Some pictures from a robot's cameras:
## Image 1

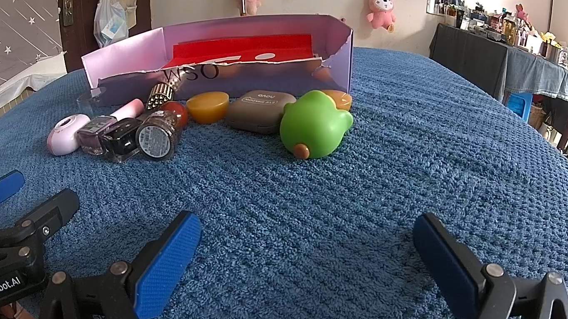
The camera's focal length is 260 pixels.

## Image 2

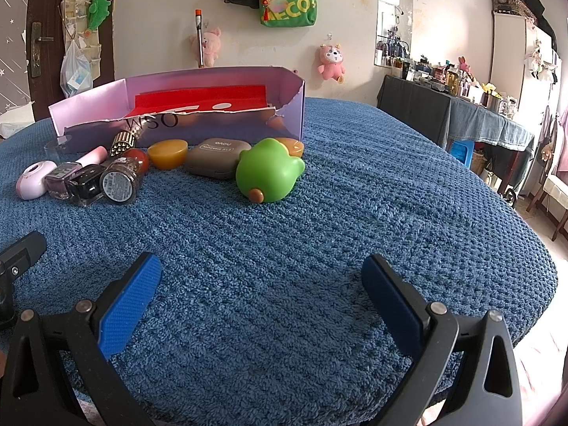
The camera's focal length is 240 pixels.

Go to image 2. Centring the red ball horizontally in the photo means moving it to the right.
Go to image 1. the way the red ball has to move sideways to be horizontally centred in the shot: right.
